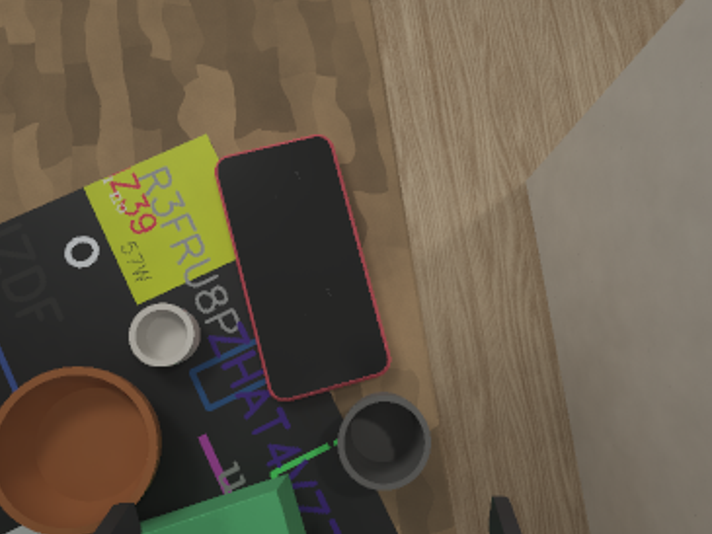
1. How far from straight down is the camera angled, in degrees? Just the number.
10
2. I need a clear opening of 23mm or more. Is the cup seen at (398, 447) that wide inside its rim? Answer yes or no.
Yes
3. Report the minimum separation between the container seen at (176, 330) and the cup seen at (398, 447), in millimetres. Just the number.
96
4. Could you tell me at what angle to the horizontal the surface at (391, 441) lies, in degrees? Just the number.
0
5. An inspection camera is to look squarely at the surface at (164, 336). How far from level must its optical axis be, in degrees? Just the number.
90
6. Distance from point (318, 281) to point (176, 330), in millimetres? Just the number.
88
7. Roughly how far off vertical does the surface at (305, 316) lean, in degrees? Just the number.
90
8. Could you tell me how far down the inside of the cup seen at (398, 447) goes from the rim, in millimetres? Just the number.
43
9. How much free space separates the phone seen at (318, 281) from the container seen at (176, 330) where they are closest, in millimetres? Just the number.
30
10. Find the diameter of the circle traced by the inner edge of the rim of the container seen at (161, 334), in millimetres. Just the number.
29
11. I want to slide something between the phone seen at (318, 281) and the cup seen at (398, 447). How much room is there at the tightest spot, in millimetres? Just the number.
8
